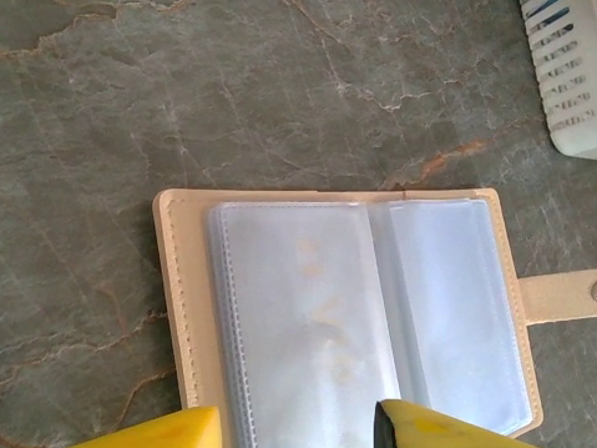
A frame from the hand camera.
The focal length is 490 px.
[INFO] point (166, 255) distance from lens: 124mm.
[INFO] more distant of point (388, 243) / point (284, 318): Point (388, 243).
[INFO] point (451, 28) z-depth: 245mm.
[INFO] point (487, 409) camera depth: 184mm.
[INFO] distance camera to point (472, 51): 251mm.
